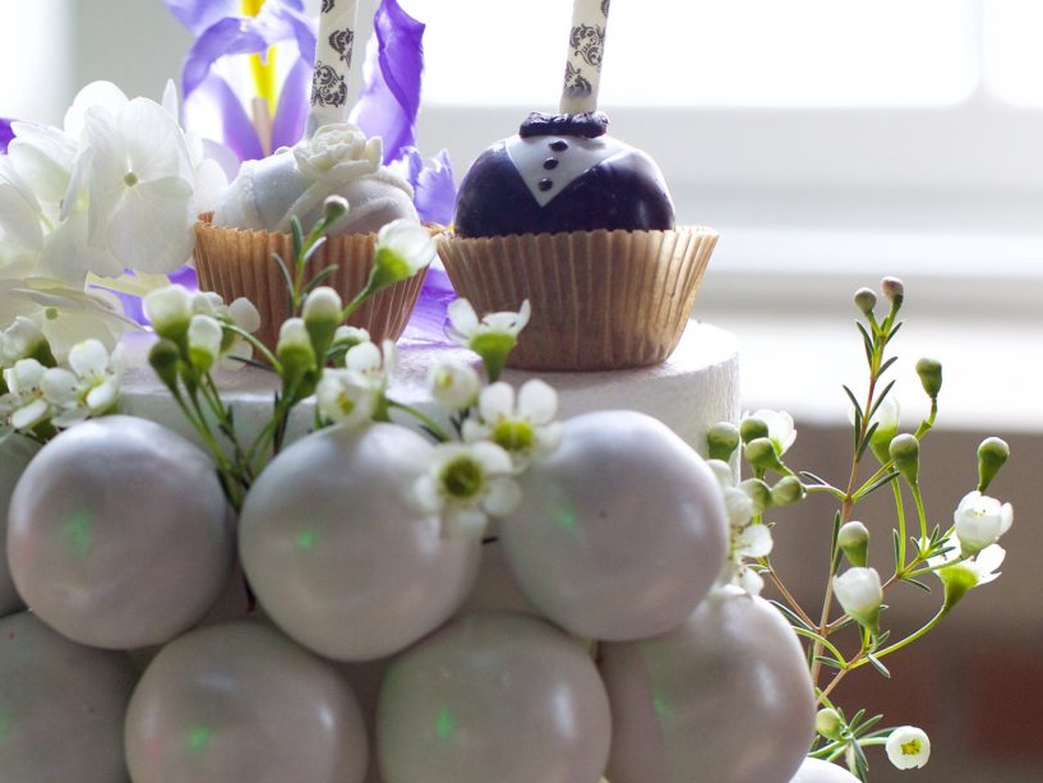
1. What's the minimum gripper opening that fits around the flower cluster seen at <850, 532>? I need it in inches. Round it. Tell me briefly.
Probably around 2 inches.
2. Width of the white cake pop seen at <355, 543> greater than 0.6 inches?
yes
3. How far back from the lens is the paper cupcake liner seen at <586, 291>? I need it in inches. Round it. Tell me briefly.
20 inches.
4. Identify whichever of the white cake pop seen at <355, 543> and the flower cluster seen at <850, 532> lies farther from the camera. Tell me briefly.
Looks like the flower cluster.
